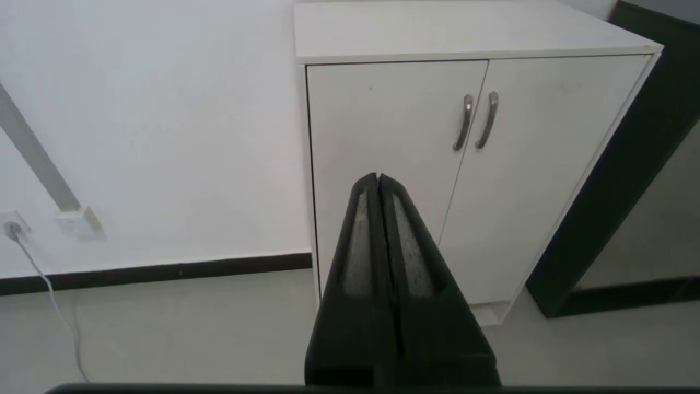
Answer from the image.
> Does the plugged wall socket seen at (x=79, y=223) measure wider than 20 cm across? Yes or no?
no
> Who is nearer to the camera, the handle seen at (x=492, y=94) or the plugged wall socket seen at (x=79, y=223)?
the handle
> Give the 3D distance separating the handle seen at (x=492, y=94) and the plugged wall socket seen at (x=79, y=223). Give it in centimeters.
about 101.1 cm
